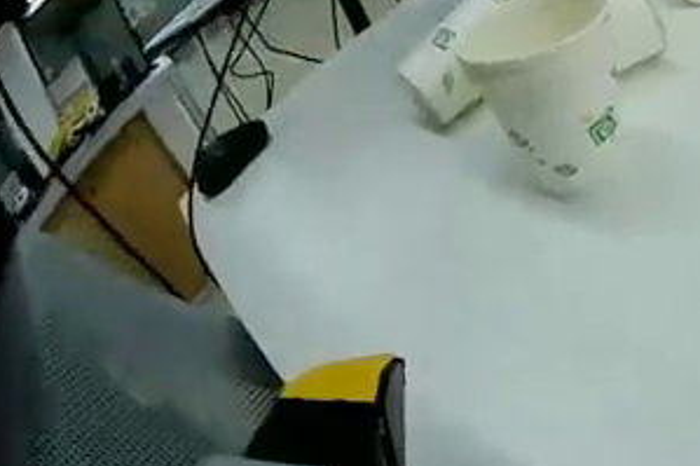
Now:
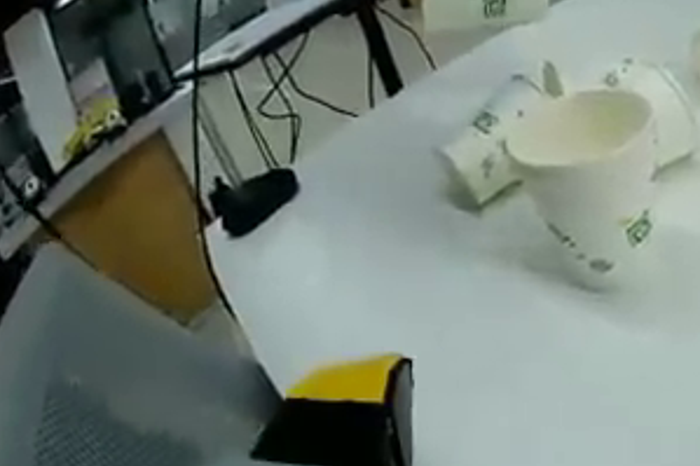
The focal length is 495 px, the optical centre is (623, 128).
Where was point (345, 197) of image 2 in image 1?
[316, 137]
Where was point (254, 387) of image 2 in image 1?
[234, 343]
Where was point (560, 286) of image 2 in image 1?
[528, 197]
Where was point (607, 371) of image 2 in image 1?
[579, 281]
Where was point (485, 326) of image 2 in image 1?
[454, 246]
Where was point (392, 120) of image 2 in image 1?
[357, 56]
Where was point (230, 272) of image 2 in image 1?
[209, 235]
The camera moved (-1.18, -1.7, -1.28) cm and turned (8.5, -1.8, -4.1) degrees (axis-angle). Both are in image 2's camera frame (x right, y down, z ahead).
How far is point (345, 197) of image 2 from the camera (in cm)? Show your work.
In image 1: (316, 137)
Lens distortion: too large to triangulate
Depth: about 39.8 cm
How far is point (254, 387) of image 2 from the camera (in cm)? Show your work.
In image 1: (234, 343)
Lens distortion: too large to triangulate
Depth: about 21.5 cm
